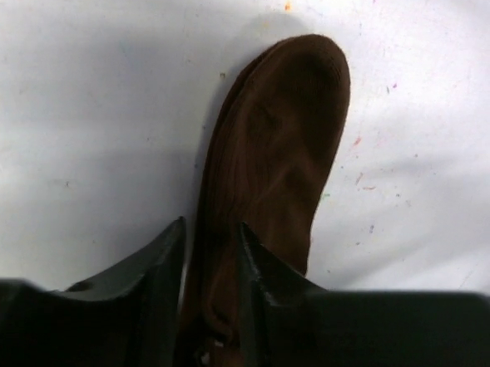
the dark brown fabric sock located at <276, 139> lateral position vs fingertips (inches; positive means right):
+1.3
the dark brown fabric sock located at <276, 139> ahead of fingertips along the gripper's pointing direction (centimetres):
4.1
